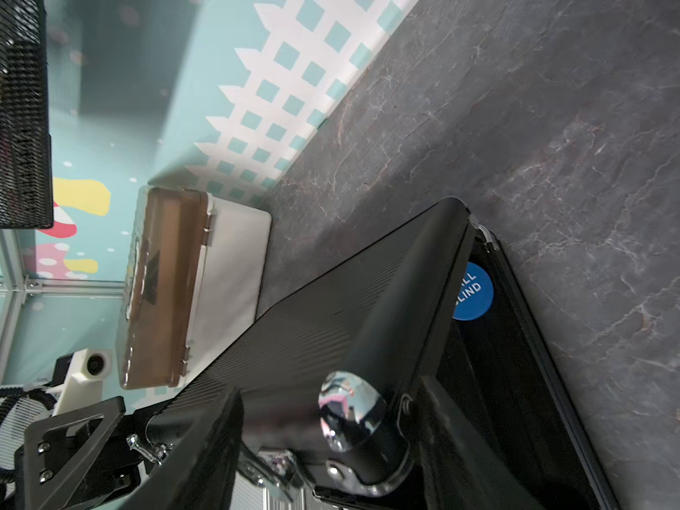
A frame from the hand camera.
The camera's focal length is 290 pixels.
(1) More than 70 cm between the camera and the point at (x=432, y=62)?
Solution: nope
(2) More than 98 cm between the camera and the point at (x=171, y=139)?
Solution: nope
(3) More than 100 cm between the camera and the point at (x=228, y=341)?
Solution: nope
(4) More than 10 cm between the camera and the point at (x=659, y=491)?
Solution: yep
